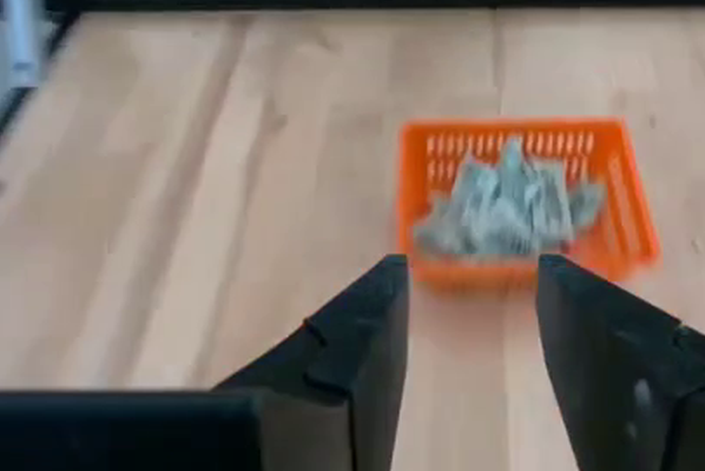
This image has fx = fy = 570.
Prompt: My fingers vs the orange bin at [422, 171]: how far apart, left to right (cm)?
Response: left by 0.8 cm

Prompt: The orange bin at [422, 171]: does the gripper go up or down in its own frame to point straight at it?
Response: down

